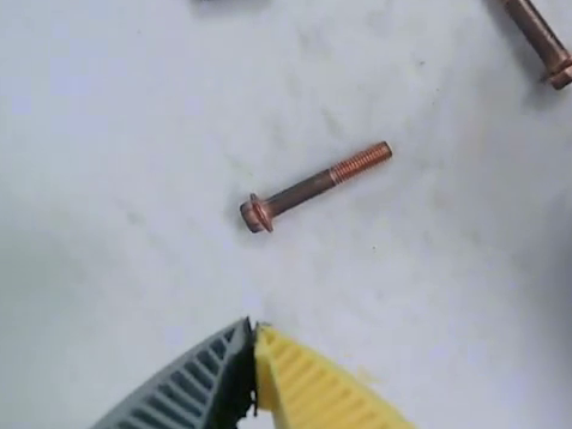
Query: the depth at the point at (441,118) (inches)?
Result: Roughly 9.5 in from the viewpoint.
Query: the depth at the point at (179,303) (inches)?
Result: Roughly 10.4 in from the viewpoint.
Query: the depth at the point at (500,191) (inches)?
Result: Roughly 9.5 in from the viewpoint.
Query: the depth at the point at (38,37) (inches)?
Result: Roughly 10.1 in from the viewpoint.
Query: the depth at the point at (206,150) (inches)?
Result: Roughly 10.0 in from the viewpoint.
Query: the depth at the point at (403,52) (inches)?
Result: Roughly 9.5 in from the viewpoint.
